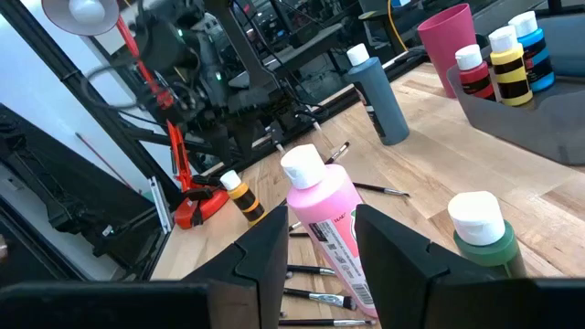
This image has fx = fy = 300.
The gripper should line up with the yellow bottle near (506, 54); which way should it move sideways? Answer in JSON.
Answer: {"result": "right"}
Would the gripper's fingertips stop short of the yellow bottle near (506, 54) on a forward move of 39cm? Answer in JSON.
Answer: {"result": false}
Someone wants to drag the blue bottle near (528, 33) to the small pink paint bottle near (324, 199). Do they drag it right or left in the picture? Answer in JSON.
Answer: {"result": "left"}
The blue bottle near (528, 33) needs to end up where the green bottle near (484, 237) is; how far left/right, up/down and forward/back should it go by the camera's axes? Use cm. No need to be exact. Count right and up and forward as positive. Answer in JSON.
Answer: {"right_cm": -19, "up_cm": -21, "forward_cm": -21}
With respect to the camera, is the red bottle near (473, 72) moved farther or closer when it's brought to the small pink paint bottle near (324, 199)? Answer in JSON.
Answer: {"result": "closer"}
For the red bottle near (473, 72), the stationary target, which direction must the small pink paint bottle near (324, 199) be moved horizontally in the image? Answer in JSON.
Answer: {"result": "right"}
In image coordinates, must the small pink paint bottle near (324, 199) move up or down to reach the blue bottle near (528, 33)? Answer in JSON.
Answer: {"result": "up"}
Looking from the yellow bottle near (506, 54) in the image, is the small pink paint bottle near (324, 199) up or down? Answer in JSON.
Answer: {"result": "down"}
